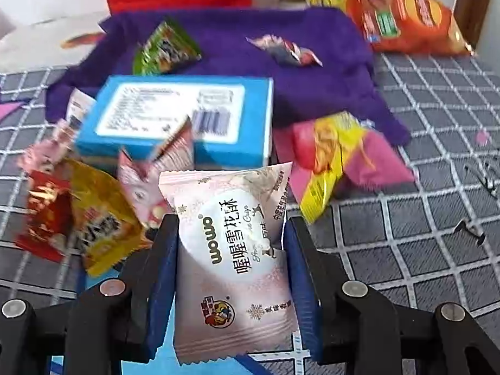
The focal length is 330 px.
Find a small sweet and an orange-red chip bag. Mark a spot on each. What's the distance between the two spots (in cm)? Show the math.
Small sweet: pixel (286, 53), depth ~ 38.7 cm
Orange-red chip bag: pixel (418, 24), depth ~ 40.5 cm
Gap across the image ~ 21.1 cm
Depth gap = 40.5 - 38.7 = 1.8 cm
Total distance = sqrt(gap across the image**2 + depth gap**2) = sqrt(21.1**2 + 1.8**2) = 21.2 cm
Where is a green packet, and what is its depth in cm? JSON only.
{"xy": [168, 49], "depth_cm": 37.1}
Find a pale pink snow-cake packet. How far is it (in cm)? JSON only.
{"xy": [234, 305], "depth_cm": 9.7}
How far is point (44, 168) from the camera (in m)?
0.267
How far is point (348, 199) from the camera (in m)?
0.259
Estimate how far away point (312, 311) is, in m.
0.075
